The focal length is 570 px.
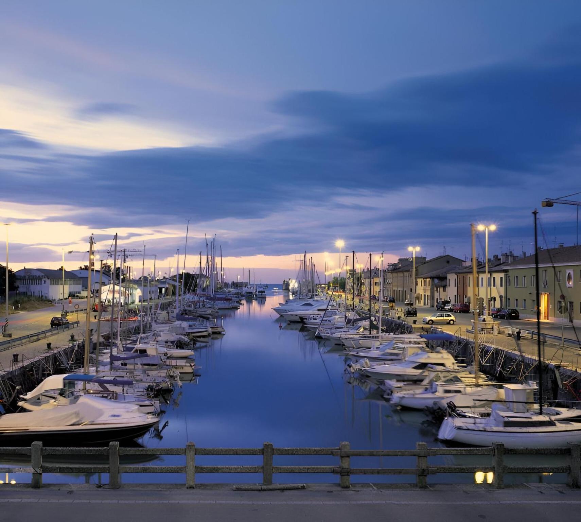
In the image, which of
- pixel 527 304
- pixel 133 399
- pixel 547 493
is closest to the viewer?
pixel 547 493

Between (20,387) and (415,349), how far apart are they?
1128 inches

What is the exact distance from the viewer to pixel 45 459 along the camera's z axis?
24.5m

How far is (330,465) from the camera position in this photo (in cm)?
2392

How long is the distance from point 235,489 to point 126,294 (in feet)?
187

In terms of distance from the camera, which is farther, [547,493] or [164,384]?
[164,384]

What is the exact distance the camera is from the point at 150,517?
11.0m

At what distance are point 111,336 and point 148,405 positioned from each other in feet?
49.4

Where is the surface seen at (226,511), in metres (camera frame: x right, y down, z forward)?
(-1.25, 4.91, 11.24)

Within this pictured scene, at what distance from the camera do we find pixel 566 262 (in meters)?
60.2

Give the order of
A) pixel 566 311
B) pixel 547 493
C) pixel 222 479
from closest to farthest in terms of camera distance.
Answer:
pixel 547 493
pixel 222 479
pixel 566 311

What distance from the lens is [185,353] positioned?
50.6 metres

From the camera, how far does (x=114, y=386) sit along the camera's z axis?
108 feet

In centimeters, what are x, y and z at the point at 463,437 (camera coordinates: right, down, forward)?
(725, 736, 2402)

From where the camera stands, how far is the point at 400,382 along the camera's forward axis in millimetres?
39031

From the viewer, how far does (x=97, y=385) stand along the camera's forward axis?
31719mm

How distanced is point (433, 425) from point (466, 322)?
39.0 metres

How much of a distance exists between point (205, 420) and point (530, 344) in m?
27.1

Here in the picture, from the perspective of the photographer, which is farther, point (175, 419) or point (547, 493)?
point (175, 419)

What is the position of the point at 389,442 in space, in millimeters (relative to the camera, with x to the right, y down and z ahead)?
(4872, 8919, 28172)

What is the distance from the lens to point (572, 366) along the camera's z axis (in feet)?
110

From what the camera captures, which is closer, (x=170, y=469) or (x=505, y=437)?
(x=170, y=469)

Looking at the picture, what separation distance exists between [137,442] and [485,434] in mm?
15772
